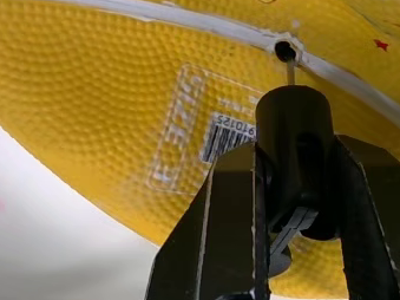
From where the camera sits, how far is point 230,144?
119mm

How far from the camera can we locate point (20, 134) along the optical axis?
0.122 metres

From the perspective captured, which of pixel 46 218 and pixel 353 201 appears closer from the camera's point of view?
pixel 353 201

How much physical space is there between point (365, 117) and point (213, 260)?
0.200ft

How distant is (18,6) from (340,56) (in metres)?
0.076

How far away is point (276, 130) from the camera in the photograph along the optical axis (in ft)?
0.305

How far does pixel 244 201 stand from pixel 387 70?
50 millimetres

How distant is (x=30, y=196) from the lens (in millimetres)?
224

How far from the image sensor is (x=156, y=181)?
122mm

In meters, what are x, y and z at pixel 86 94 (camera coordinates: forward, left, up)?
(0.121, 0.028, 0.014)

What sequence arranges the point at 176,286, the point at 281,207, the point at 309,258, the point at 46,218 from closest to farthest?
the point at 176,286 < the point at 281,207 < the point at 309,258 < the point at 46,218

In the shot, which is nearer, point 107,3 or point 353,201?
point 353,201

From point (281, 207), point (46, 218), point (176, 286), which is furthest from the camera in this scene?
point (46, 218)

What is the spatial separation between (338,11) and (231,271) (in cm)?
6.3

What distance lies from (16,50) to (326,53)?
0.075 m

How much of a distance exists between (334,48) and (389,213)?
49mm

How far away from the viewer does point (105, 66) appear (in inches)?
4.68

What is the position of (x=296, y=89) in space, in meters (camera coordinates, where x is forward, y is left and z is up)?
(0.097, -0.021, 0.013)

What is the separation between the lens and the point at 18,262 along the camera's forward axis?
22.3 centimetres

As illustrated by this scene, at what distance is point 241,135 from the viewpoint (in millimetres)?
119

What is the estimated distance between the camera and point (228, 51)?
115 millimetres

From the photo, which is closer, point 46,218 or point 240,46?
point 240,46

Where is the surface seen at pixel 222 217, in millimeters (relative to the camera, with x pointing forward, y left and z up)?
(71, -4, -10)
